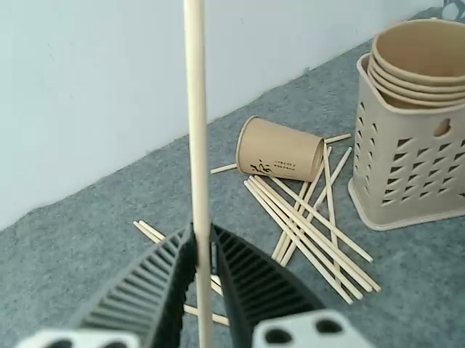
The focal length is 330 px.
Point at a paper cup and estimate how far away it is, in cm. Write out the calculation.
Pixel: (260, 154)
Edges: (237, 140), (319, 166)
Size in pixels = √((319 - 237)² + (166 - 140)²) = 86 px
Actual size ≈ 10.4 cm
Distance from the camera = focal length · actual size / size in pixels = 330 · 10.4 / 86 = 39.9 cm
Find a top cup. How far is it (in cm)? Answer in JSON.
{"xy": [422, 51], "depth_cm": 26.9}
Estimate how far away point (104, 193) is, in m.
0.435
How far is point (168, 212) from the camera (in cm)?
38.5
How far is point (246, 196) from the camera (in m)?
0.381
